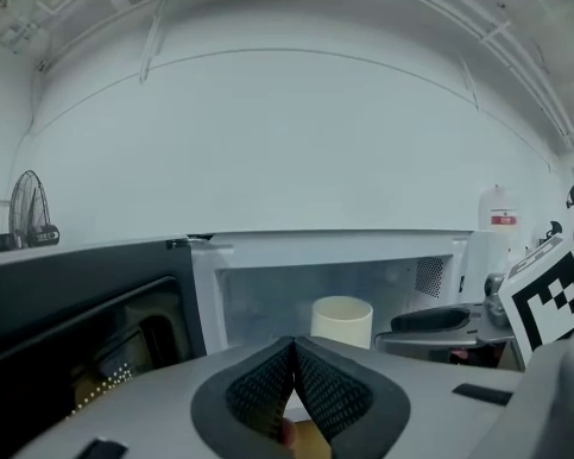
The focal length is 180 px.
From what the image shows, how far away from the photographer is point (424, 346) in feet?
0.34

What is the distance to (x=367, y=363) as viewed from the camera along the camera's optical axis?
0.06 meters

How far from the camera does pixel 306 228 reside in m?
0.15

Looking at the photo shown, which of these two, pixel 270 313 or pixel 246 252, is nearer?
pixel 246 252

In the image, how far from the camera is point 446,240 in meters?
0.17

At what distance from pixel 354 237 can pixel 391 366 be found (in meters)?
0.11

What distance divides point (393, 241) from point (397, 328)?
11.8 centimetres

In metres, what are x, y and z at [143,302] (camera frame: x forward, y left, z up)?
(0.072, 0.073, -0.035)

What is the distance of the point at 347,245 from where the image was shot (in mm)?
153

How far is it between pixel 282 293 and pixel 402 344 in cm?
30.3

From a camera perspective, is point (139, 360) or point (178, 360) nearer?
point (139, 360)

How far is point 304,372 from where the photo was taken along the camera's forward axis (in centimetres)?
8.2

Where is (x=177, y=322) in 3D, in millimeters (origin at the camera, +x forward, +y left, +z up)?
(97, 72, -59)

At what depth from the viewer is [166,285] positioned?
3.60 inches

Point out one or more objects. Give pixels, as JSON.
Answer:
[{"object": "door", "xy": [49, 326]}]

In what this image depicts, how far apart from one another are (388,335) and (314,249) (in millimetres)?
107

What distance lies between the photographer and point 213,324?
13.6 centimetres

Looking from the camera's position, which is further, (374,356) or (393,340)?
(393,340)
